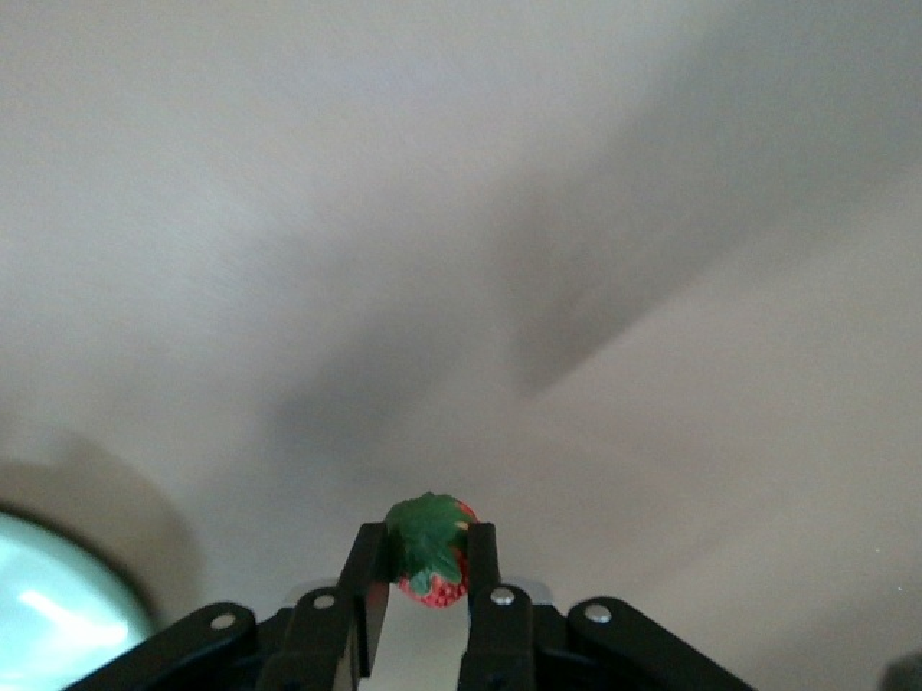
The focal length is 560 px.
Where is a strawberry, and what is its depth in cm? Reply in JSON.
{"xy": [427, 526], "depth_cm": 16.0}
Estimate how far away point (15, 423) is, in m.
0.266
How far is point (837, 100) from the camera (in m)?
0.191
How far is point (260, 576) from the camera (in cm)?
30.7
